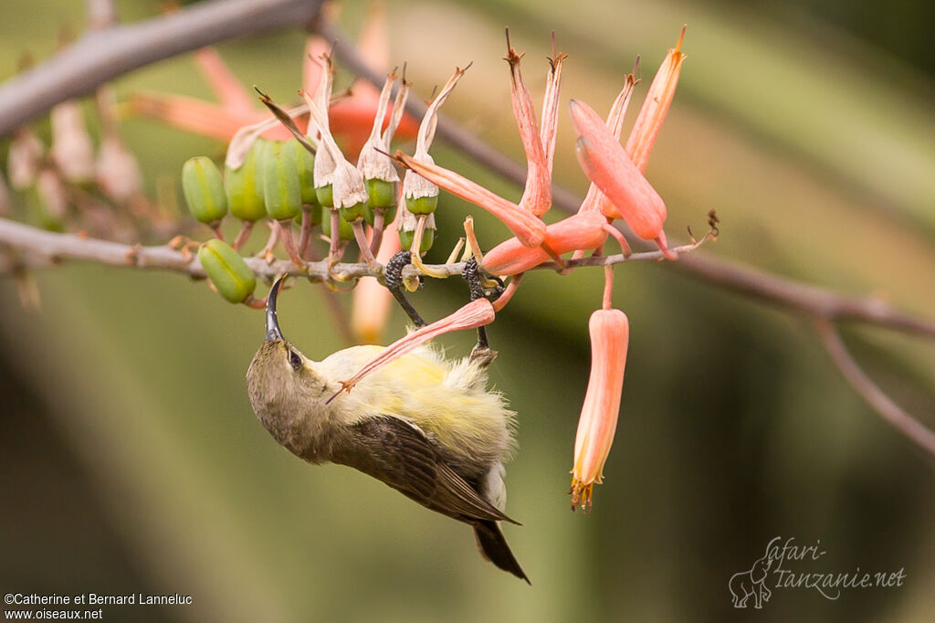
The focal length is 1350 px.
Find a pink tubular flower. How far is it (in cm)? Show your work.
Pixel: (600, 402)
Edges: (582, 509), (615, 311)
Size in pixels = sqrt((615 - 582)^2 + (509 - 311)^2) = 201 px
Real size ≈ 4.5 cm
Distance from the camera = focal length * real size / size in pixels = 1350 * 4.5 / 201 = 30.2 cm
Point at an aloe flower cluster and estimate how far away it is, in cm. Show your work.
Pixel: (417, 198)
Edges: (193, 161), (674, 255)
Size in pixels = sqrt((674 - 193)^2 + (255 - 161)^2) = 490 px
Real size ≈ 11.3 cm
Distance from the camera = focal length * real size / size in pixels = 1350 * 11.3 / 490 = 31.1 cm
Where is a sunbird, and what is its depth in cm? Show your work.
Pixel: (395, 425)
Edges: (256, 354), (505, 487)
Size in pixels = sqrt((505 - 256)^2 + (487 - 354)^2) = 282 px
Real size ≈ 8.6 cm
Distance from the camera = focal length * real size / size in pixels = 1350 * 8.6 / 282 = 41.2 cm
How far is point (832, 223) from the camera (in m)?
0.609
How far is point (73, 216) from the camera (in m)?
0.512
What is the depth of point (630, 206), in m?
0.288
